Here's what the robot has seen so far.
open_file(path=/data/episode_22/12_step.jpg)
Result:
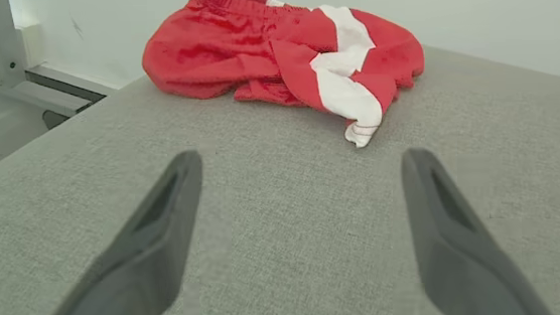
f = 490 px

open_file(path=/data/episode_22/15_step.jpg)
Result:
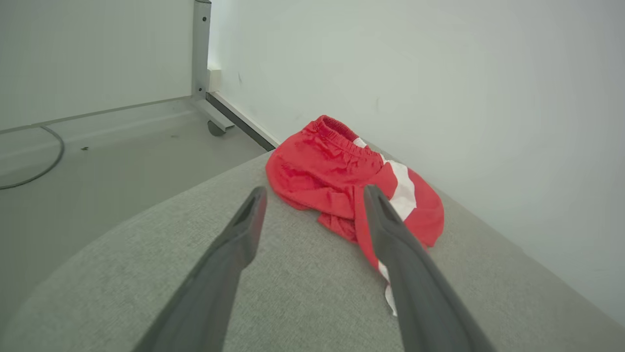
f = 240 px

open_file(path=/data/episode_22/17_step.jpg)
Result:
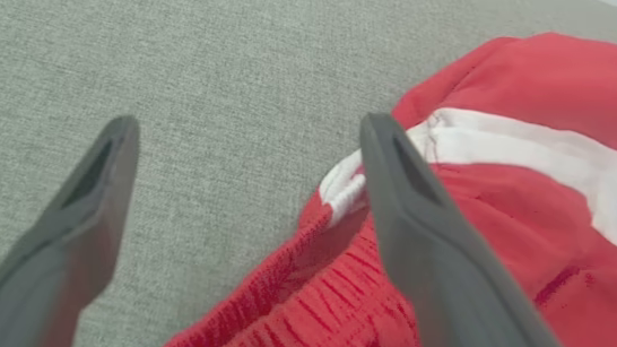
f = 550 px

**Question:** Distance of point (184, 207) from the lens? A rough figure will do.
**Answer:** 198 mm

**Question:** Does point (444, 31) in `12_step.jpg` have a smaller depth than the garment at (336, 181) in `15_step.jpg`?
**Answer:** no

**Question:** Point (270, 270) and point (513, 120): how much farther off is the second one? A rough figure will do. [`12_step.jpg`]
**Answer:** 122 mm

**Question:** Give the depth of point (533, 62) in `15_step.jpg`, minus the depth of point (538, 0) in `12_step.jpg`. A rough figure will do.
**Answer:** -219 mm

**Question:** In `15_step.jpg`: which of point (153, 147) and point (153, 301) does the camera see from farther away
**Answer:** point (153, 147)

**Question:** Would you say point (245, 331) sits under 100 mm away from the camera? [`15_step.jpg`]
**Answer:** no

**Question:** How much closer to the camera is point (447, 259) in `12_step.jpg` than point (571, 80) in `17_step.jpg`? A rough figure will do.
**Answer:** 134 mm

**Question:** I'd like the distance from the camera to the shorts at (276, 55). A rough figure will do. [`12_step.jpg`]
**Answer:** 385 mm

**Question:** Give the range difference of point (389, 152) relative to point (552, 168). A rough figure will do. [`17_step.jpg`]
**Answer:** -100 mm

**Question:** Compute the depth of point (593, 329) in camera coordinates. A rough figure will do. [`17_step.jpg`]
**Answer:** 213 mm

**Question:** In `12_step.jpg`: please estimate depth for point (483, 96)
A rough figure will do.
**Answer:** 409 mm

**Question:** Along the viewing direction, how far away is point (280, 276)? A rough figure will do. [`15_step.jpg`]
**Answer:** 213 mm

